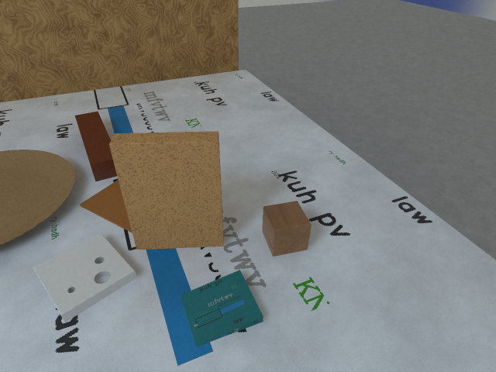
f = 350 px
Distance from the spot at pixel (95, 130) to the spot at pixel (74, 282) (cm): 24.1 cm
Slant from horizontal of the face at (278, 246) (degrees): 90°
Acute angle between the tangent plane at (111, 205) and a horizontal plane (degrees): 0°
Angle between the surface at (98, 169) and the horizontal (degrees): 90°
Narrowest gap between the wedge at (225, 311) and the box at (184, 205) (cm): 3.7 cm
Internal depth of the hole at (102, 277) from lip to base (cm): 0.6 cm
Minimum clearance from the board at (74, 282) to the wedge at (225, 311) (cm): 4.3 cm
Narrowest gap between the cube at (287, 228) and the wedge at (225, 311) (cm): 3.6 cm
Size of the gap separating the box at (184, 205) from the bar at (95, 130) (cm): 11.5 cm
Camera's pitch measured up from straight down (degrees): 53°
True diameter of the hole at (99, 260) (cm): 0.8 cm
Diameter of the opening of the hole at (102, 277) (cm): 1.3 cm
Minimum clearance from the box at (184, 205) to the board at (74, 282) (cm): 1.6 cm
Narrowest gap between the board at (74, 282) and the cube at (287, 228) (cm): 11.9 cm
